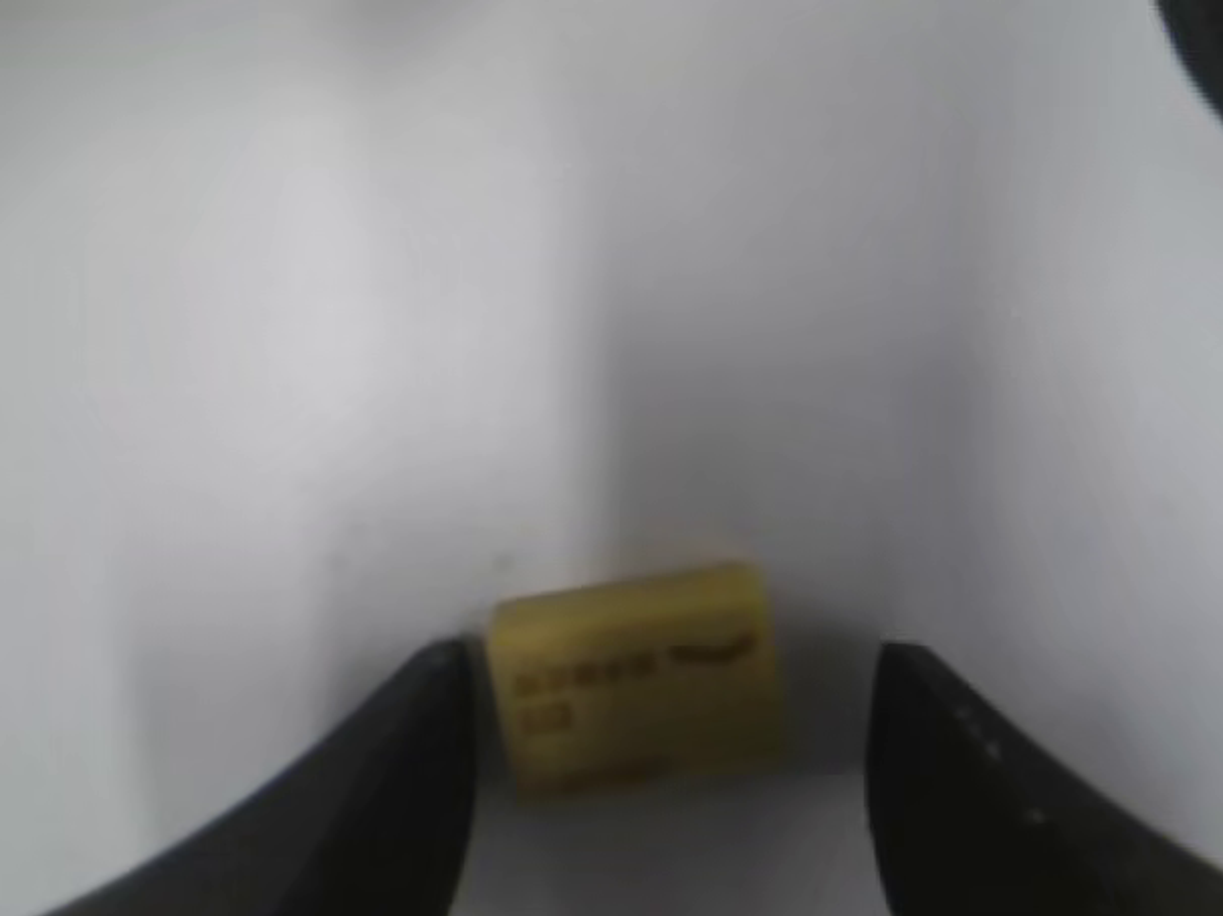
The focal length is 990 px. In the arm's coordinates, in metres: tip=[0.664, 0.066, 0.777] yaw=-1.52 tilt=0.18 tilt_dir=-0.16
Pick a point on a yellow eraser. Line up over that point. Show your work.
Yellow eraser: pixel (638, 680)
Going straight down, the gripper lands at: (668, 719)
Offset right in the image: about -0.004 m
Offset up in the image: about 0.006 m
Image right, in the arm's axes = (cos(yaw), sin(yaw)) = (cos(-1.52), sin(-1.52)) = (0.051, -0.999)
Image up, in the arm's axes = (-sin(yaw), cos(yaw)) = (0.999, 0.051)
Move = offset right * image right + offset up * image up = -0.004 * (0.051, -0.999) + 0.006 * (0.999, 0.051) = (0.006, 0.004) m
Target = tip + move = (0.664, 0.066) + (0.006, 0.004) = (0.670, 0.070) m
Length of the move = sqrt(0.006^2 + 0.004^2) = 0.007 m
Lined up before moving (within 0.02 m)? 0.007 < 0.02, so yes
